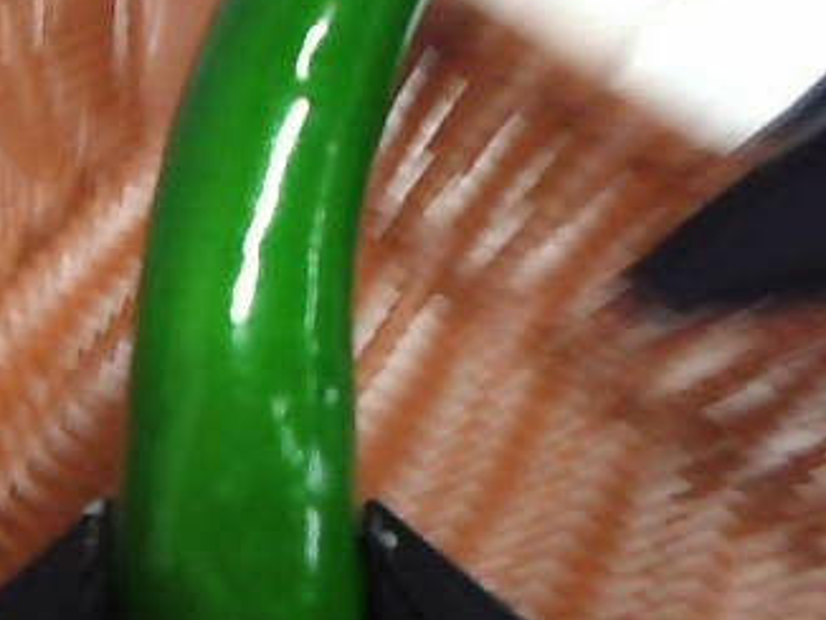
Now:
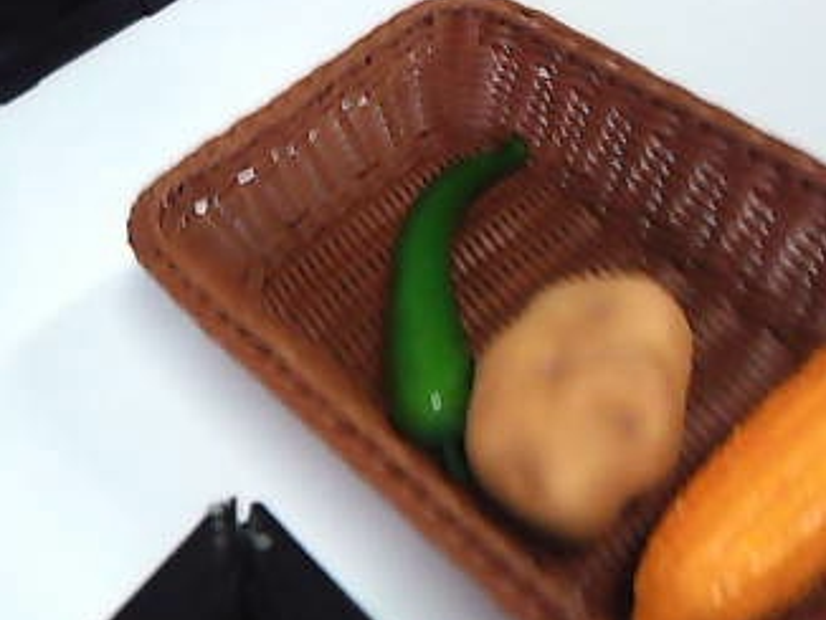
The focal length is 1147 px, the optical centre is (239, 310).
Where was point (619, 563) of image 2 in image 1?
out of view
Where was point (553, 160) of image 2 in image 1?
hidden
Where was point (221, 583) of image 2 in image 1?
on the gripper
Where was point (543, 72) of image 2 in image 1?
hidden
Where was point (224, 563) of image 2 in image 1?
on the gripper
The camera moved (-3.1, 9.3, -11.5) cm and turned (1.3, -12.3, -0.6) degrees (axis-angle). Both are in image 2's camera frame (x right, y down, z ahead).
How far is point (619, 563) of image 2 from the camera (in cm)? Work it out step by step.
Same point in image 1: out of view, so can't triangulate
Depth by eye: about 37.3 cm
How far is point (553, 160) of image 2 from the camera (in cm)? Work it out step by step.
Same point in image 1: hidden, so can't triangulate
Depth by eye: about 48.1 cm
